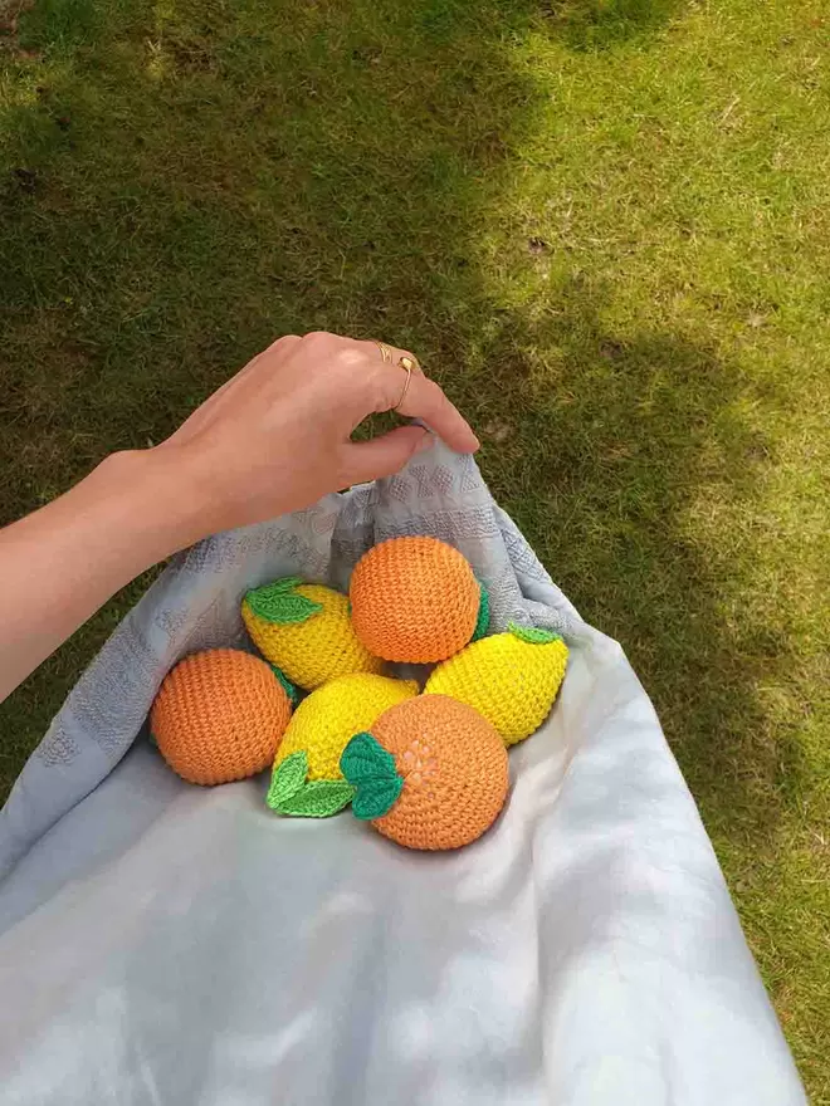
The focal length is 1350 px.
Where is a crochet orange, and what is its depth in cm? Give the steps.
Position in the image: (428, 773)
Endpoints: (341, 768), (507, 777)
Size in the image = √((507 − 341)² + (777 − 768)²) = 166 px
Physical size ≈ 8.0 cm
Depth = focal length × physical size / size in the image = 1350 × 8.0 / 166 = 65.1 cm
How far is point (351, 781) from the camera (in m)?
0.649
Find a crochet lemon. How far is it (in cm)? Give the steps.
Position in the image: (327, 742)
Endpoints: (279, 812), (375, 675)
Size in the image = √((375 − 279)² + (812 − 675)²) = 167 px
Physical size ≈ 8.3 cm
Depth = focal length × physical size / size in the image = 1350 × 8.3 / 167 = 67.1 cm
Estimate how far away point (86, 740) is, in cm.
65.8
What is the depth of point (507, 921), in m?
0.599
